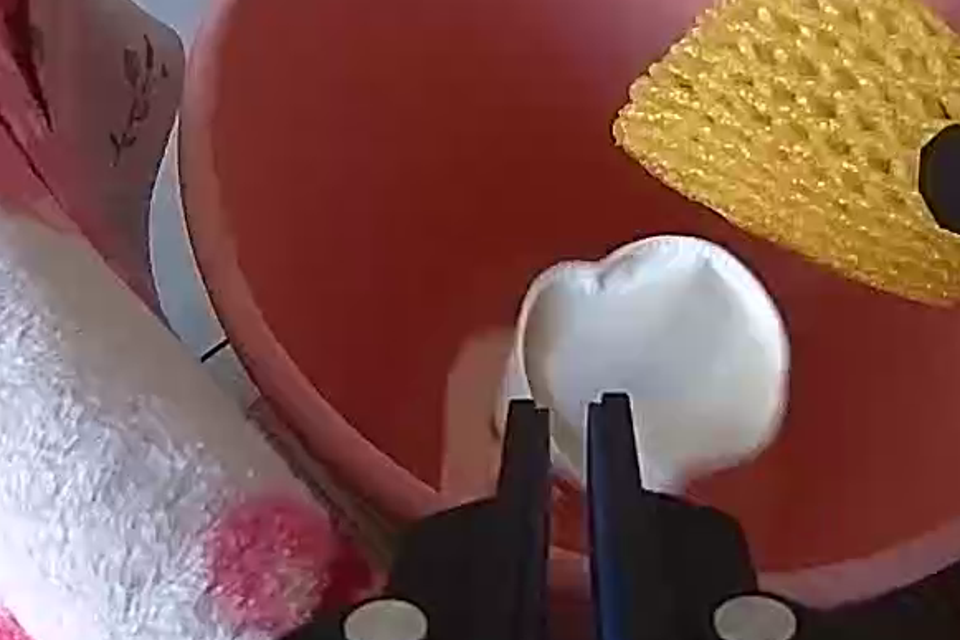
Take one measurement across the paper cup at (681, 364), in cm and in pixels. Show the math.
Physical span: about 4.7 cm
Edge pixels: (516, 337), (788, 383)
Span in the image = sqrt((788 - 516)^2 + (383 - 337)^2) = 276 px
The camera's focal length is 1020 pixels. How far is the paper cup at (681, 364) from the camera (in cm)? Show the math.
Depth = focal length * physical span / span in the image = 1020 * 4.7 / 276 = 17.4 cm
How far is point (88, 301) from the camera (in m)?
0.135
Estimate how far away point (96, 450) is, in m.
0.118
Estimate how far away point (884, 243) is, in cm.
17.9
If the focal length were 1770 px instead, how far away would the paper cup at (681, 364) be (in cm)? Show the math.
Depth = focal length * physical span / span in the image = 1770 * 4.7 / 276 = 30.1 cm
